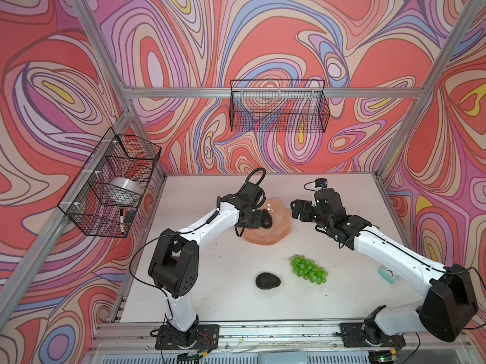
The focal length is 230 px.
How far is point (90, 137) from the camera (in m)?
0.75
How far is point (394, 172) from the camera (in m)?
1.16
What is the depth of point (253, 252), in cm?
93.7
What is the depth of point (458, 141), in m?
0.78
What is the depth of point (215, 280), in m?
0.87
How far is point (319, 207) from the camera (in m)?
0.64
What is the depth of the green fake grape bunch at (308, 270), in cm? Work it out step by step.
Real span ≈ 14.9 cm
Endpoints: (290, 260), (327, 279)
Apparent span = √((327 - 290)² + (279 - 260)²) = 42 px
Distance from the camera = focal length × real span / apparent span = 230 × 14.9 / 42 = 81.6 cm
